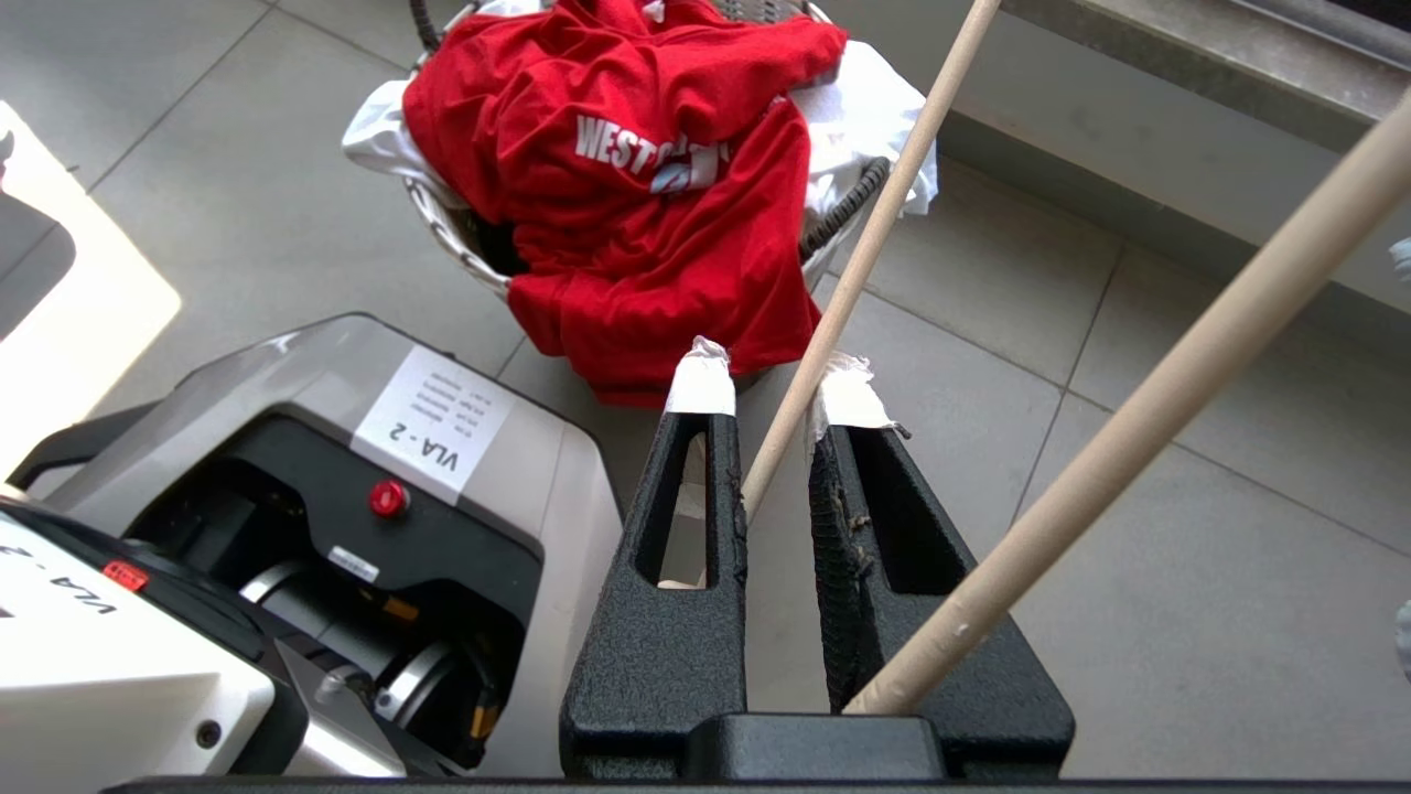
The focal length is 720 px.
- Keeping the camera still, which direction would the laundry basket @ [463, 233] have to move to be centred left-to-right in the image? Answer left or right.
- Right.
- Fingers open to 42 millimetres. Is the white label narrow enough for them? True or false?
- False.
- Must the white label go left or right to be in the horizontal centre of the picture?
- Right.
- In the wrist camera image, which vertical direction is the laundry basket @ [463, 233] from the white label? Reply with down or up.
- Up.
